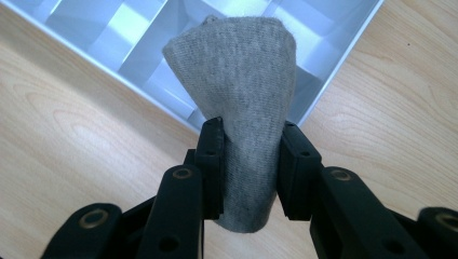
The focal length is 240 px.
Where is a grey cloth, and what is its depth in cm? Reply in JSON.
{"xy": [231, 56], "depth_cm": 8.1}
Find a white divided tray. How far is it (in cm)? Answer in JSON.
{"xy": [118, 31], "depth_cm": 21.9}
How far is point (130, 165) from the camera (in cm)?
22.0
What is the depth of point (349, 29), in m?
0.172
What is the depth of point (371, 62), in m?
0.226
